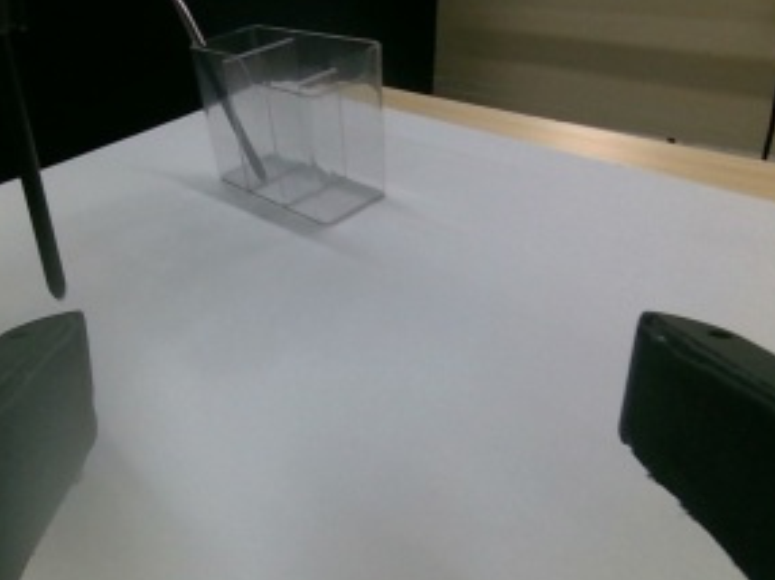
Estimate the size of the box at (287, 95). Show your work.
Real size ≈ 13.0 cm
Endpoints: (285, 27), (292, 211)
Size in the image = √((292 - 285)² + (211 - 27)²) = 184 px
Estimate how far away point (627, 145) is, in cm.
47.0
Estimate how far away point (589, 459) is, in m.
0.22
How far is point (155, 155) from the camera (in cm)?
52.0
